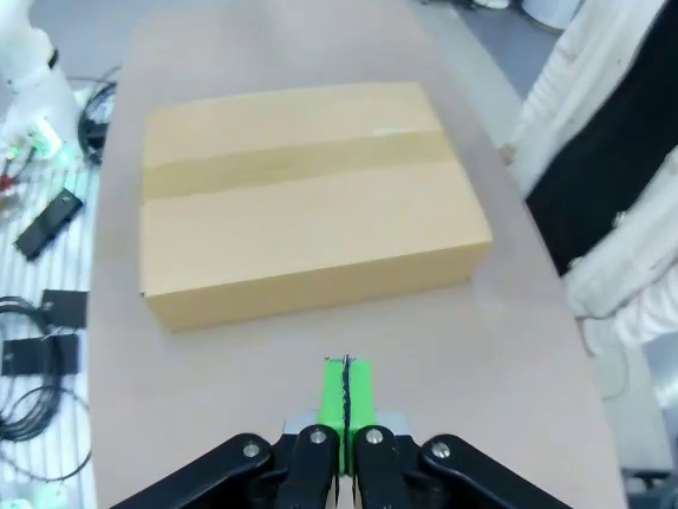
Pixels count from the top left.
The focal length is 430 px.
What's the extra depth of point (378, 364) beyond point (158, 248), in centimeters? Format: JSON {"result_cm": 7.6}
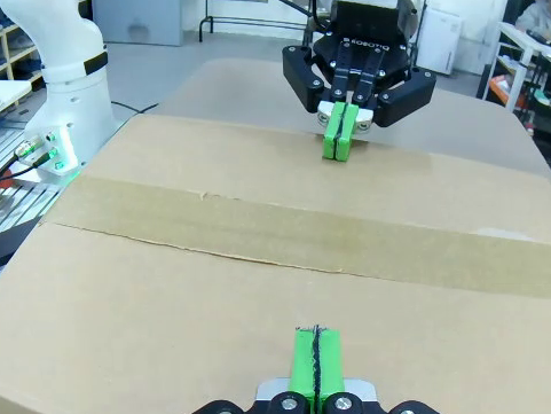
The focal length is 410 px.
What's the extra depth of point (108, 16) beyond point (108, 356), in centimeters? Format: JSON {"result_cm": 328.6}
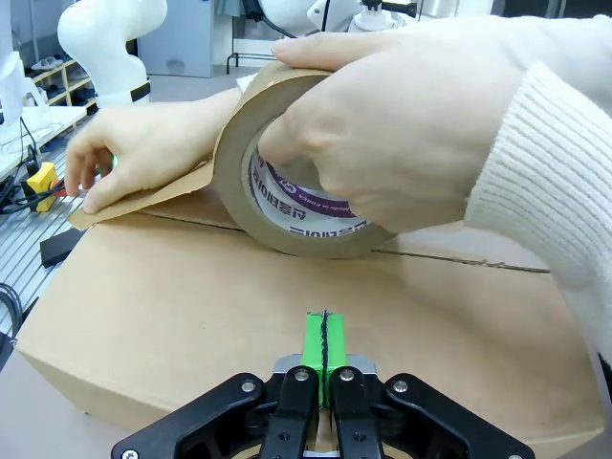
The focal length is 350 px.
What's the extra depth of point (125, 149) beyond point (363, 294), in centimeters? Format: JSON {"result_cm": 3.3}
